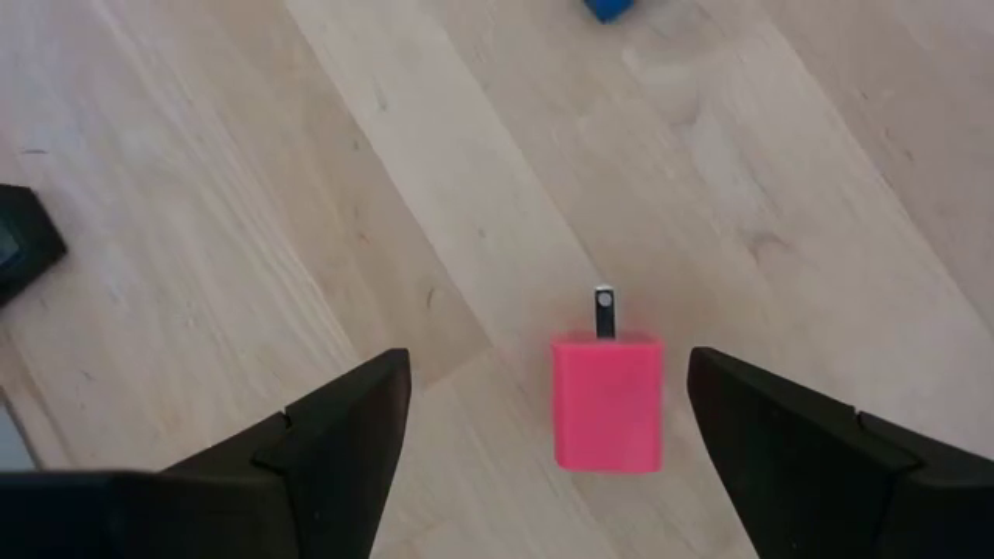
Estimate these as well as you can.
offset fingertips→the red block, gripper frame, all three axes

right: 2.1 cm; down: 2.9 cm; forward: 2.8 cm

